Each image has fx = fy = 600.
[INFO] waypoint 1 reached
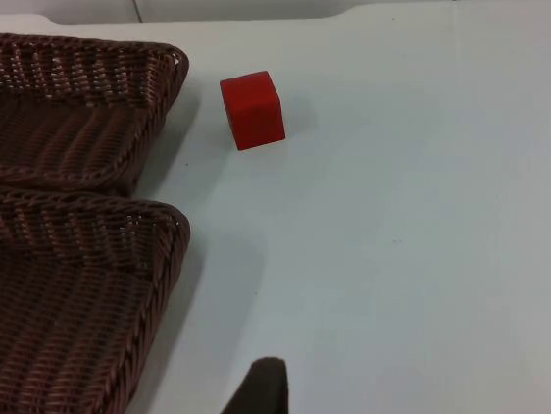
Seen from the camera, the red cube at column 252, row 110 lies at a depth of 55.2 cm.
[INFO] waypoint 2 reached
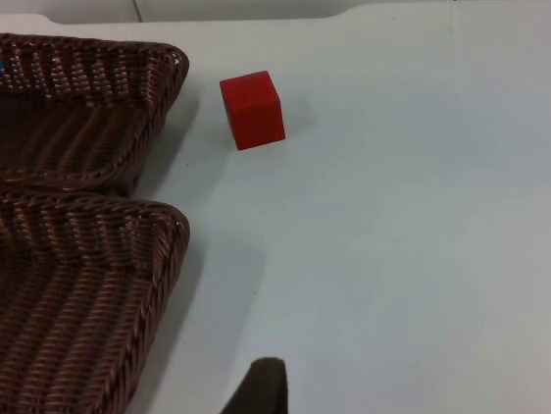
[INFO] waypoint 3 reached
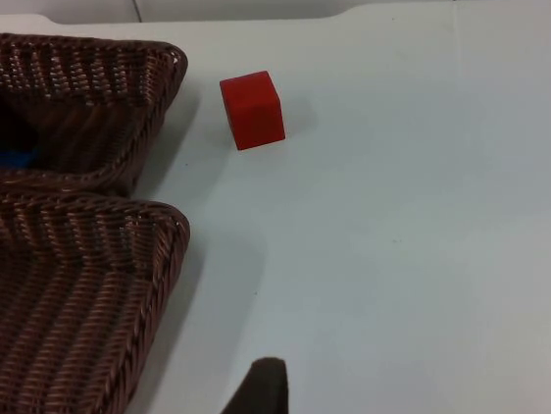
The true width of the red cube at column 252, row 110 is 5.1 cm.
